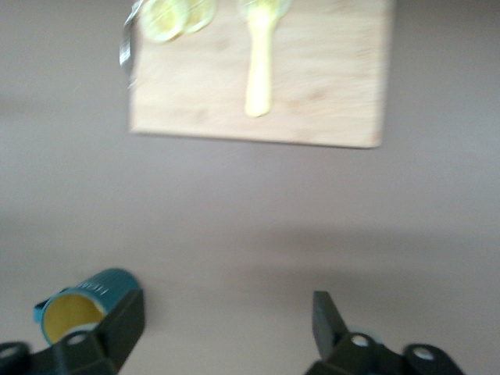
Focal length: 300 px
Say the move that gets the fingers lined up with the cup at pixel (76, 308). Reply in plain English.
Go 21.8 cm to the left and 12.5 cm down.
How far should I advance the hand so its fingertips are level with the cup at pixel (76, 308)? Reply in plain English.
22.0 cm from the fingertips.
